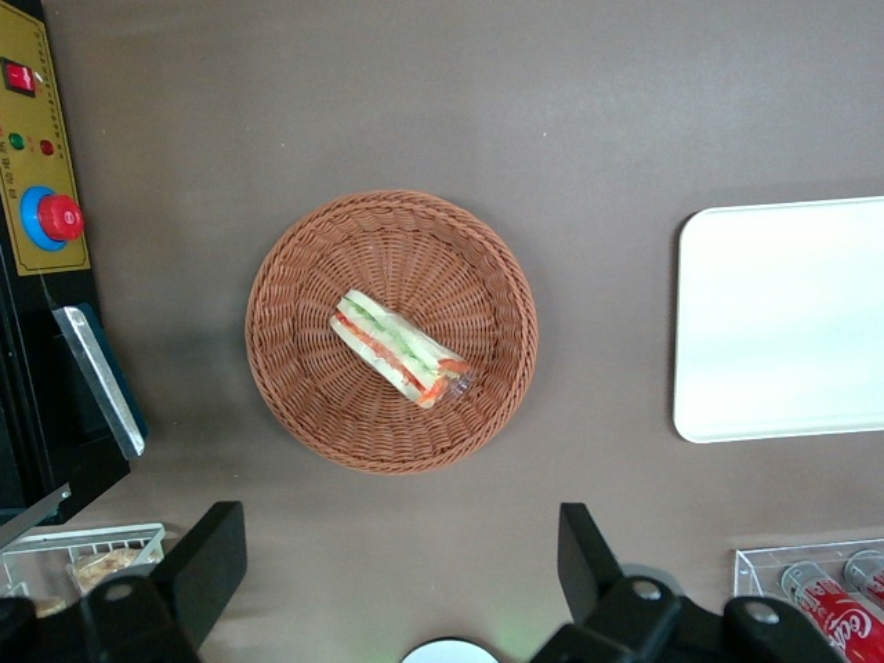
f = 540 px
- estimated depth of the basket at x=419, y=254: 55.7cm.
- the basket at x=419, y=254 vertical offset from gripper line, tool frame: Up 7.2cm.
